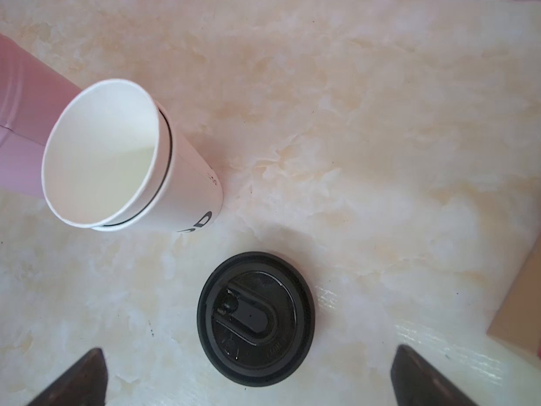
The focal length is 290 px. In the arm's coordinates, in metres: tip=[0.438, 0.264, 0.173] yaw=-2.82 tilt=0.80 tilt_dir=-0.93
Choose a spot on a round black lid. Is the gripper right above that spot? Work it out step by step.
Round black lid: pixel (257, 301)
Spot straight below the gripper: (301, 319)
Gap right in the image ~ -0.031 m
Gap up in the image ~ 0.012 m
Image right, in the arm's axes = (cos(yaw), sin(yaw)) = (cos(-2.82), sin(-2.82)) = (-0.949, -0.316)
Image up, in the arm's axes = (-sin(yaw), cos(yaw)) = (0.316, -0.949)
Move = gap right * image right + gap up * image up = -0.031 * (-0.949, -0.316) + 0.012 * (0.316, -0.949) = (0.033, -0.002) m
New position = tip + move = (0.438, 0.264) + (0.033, -0.002) = (0.471, 0.262) m
Length of the move = sqrt(0.033**2 + (-0.002)**2) = 0.033 m
Lined up (within 0.02 m)? 0.033 >= 0.02, so no
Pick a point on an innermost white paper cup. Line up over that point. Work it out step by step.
Innermost white paper cup: pixel (103, 143)
Spot straight below the gripper: (301, 319)
Gap right in the image ~ -0.125 m
Gap up in the image ~ 0.115 m
Image right, in the arm's axes = (cos(yaw), sin(yaw)) = (cos(-2.82), sin(-2.82)) = (-0.949, -0.316)
Image up, in the arm's axes = (-sin(yaw), cos(yaw)) = (0.316, -0.949)
Move = gap right * image right + gap up * image up = -0.125 * (-0.949, -0.316) + 0.115 * (0.316, -0.949) = (0.155, -0.070) m
New position = tip + move = (0.438, 0.264) + (0.155, -0.070) = (0.593, 0.194) m
Length of the move = sqrt(0.155**2 + (-0.070)**2) = 0.170 m
Lined up before the move (within 0.02 m)? 0.170 >= 0.02, so no
